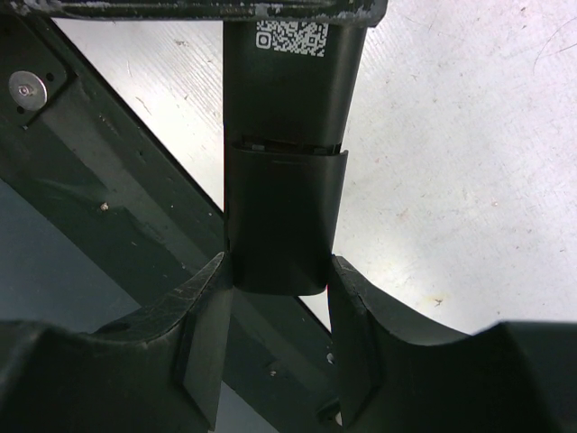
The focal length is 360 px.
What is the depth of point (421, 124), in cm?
27.8
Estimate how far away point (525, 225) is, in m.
0.307
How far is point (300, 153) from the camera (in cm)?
11.5
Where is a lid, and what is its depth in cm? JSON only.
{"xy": [284, 216], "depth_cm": 12.7}
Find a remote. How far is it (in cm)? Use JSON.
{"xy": [287, 90], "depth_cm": 10.2}
